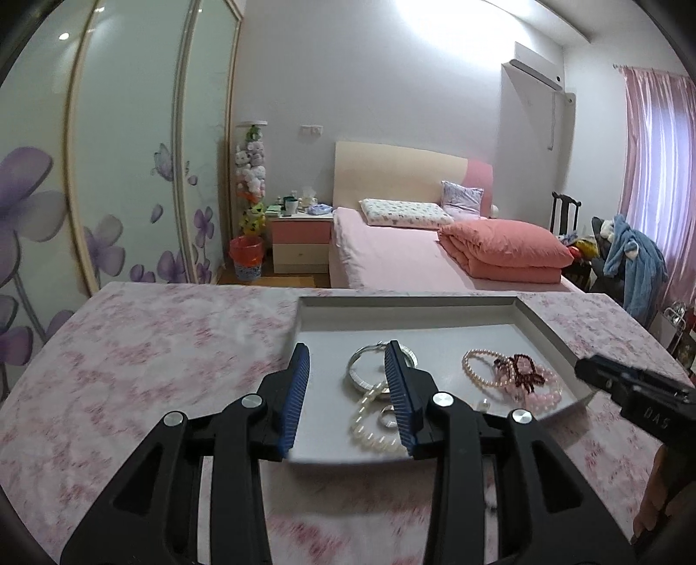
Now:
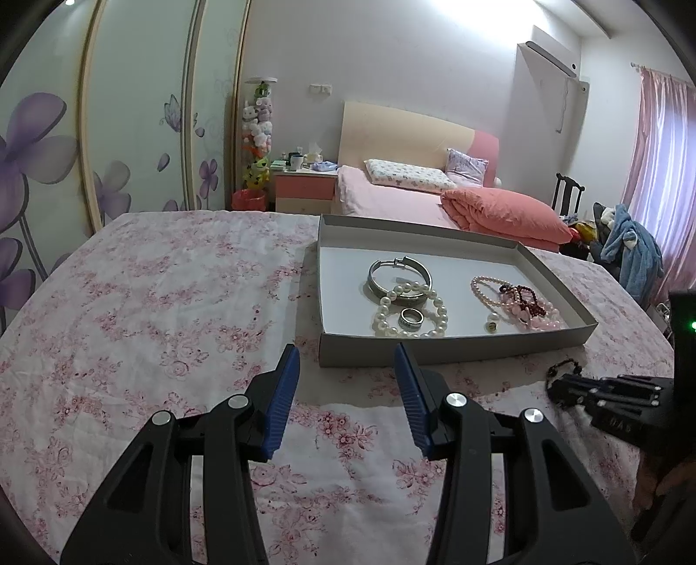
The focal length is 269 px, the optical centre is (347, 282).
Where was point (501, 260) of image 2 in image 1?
[497, 321]
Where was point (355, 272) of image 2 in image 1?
[334, 363]
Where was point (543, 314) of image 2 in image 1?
[541, 382]
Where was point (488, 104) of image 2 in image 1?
[478, 130]
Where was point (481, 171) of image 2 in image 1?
[477, 201]
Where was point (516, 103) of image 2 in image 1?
[506, 126]
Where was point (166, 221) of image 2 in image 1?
[150, 297]
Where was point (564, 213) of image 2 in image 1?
[563, 232]
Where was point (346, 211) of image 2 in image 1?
[342, 259]
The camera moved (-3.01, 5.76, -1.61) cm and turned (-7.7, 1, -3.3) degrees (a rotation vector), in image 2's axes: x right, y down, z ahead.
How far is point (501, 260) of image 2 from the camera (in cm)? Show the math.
Same point in image 1: (497, 321)
Lens distortion: too large to triangulate
Estimated depth ≈ 37.9 cm
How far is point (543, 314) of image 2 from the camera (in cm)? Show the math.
Same point in image 1: (541, 382)
Lens distortion: too large to triangulate
Estimated depth ≈ 27.3 cm
